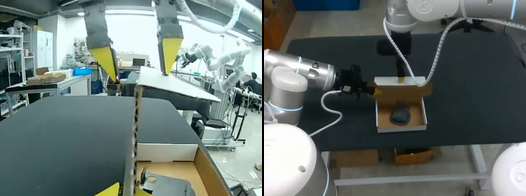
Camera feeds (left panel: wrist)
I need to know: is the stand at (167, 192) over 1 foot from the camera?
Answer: no
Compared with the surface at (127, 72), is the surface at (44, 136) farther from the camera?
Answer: no
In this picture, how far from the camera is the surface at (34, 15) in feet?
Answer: 10.5 feet
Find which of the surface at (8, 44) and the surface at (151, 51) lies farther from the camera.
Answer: the surface at (151, 51)
